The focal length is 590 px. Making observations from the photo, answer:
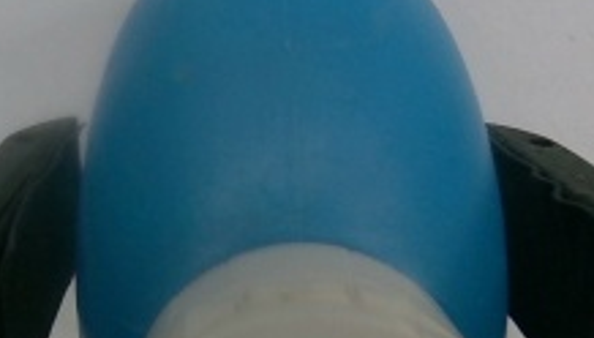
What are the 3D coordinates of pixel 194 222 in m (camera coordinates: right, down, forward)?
(-0.013, 0.006, 0.072)

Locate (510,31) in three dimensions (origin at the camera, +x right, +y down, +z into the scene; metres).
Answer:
(0.079, -0.052, 0.230)

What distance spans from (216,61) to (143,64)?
0.48 inches

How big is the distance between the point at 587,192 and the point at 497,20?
0.158m

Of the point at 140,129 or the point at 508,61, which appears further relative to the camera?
the point at 508,61

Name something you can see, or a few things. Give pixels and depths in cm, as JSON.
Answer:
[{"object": "blue bottle", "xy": [290, 104], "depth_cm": 7.7}]

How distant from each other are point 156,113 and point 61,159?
21 millimetres

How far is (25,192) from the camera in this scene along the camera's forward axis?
0.077 m

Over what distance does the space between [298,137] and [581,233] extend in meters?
0.039

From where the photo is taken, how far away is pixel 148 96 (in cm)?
8.0

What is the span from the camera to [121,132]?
0.081 meters

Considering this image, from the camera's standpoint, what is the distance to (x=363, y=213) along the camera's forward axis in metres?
0.074

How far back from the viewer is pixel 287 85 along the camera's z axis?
7.8 cm

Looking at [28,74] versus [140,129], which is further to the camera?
[28,74]

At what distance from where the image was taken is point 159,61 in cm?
8.2

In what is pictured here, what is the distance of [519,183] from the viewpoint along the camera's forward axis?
9.6 cm

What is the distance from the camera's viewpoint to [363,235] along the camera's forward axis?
7.3 cm

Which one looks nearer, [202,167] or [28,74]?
[202,167]
